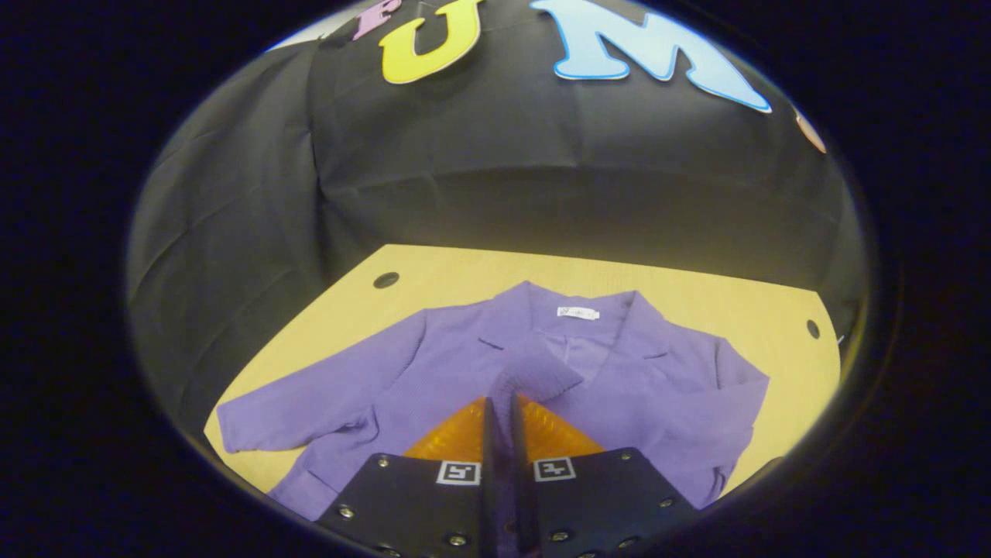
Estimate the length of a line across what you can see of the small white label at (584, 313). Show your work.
Real size ≈ 5.5 cm
Edge pixels: (556, 310), (600, 315)
Size in pixels = sqrt((600 - 556)^2 + (315 - 310)^2) = 44 px
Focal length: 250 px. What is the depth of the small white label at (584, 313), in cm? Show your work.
Depth = focal length * real size / size in pixels = 250 * 5.5 / 44 = 31.2 cm
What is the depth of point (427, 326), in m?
0.31
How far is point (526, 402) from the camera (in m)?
0.13
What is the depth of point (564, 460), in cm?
6.6
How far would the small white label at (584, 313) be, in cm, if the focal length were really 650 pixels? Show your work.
Depth = focal length * real size / size in pixels = 650 * 5.5 / 44 = 81.2 cm
